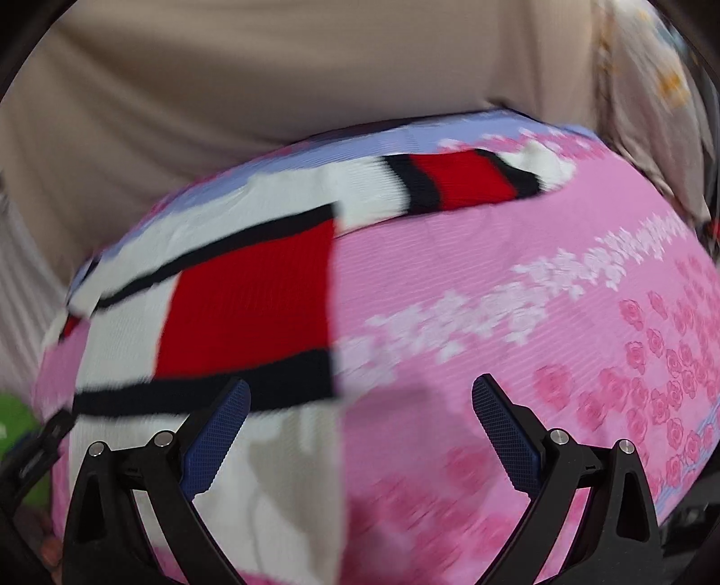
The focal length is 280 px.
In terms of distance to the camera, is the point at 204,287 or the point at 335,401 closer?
the point at 335,401

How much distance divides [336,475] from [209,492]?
0.332 feet

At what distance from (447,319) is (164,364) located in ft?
0.875

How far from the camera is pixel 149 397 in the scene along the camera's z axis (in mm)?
203

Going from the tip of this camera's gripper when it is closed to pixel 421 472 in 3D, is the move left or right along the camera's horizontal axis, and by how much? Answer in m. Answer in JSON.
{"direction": "right", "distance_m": 0.038}

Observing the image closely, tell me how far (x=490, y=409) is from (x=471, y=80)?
62.2 cm

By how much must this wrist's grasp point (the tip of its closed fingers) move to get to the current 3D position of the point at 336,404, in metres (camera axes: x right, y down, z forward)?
(-0.017, 0.031, 0.052)

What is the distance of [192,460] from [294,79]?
0.584m

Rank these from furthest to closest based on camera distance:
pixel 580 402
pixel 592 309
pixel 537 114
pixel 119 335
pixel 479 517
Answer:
1. pixel 537 114
2. pixel 119 335
3. pixel 592 309
4. pixel 580 402
5. pixel 479 517

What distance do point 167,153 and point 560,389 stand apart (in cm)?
84.0

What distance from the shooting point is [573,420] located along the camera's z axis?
14.3 cm

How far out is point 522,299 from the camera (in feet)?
0.682

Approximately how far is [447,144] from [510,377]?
39.8cm

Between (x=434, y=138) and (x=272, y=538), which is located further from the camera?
(x=434, y=138)

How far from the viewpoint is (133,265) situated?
0.347m

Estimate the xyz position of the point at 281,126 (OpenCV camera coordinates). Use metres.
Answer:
(-0.177, -0.401, 0.523)

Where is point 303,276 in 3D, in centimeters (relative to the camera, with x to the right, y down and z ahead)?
(-5.2, -2.6, 25.6)

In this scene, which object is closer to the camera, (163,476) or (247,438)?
(163,476)

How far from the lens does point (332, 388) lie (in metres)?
0.189

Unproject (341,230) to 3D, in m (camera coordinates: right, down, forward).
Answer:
(-0.019, -0.081, 0.298)

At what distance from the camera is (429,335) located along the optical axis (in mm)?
209

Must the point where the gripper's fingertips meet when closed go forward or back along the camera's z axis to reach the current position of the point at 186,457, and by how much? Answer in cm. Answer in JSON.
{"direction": "back", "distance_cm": 6.9}

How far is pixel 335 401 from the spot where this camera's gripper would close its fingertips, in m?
0.063

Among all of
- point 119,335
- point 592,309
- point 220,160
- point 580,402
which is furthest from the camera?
point 220,160

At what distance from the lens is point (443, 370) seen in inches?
7.48

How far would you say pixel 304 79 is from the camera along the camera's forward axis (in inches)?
15.66

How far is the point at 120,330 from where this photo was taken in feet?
0.865
